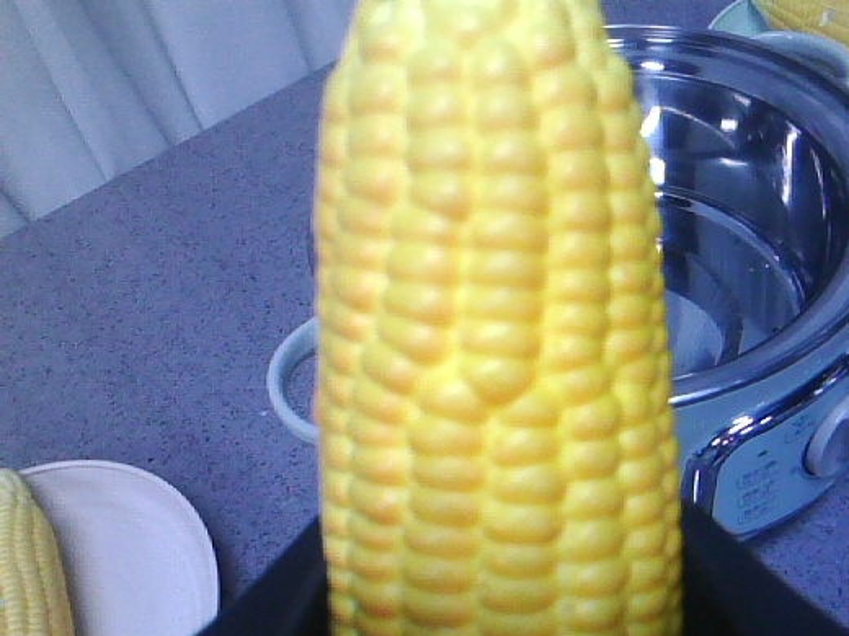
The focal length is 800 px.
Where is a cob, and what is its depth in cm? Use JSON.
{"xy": [498, 480], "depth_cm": 8.7}
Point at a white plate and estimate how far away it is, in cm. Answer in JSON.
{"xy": [133, 537], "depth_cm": 40.7}
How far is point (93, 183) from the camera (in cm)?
62.6
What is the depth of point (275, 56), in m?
0.66
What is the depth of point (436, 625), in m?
0.09
